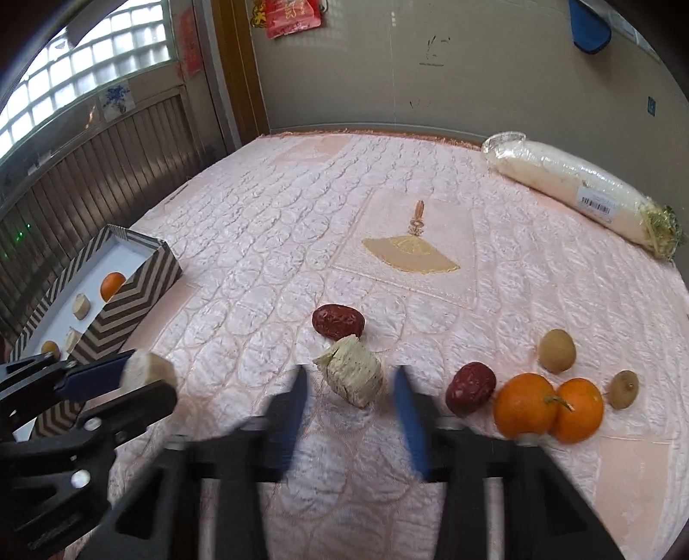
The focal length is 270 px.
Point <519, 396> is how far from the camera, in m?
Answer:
Point <519, 396> sits about 0.092 m away.
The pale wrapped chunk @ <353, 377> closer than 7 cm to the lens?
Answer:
Nope
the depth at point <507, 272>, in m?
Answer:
Its depth is about 0.172 m.
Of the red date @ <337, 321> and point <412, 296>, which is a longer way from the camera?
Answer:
Point <412, 296>, by depth.
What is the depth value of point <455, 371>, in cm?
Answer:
The camera is 13.0 cm from point <455, 371>.
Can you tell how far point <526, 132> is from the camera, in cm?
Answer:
It's 39.0 cm away.
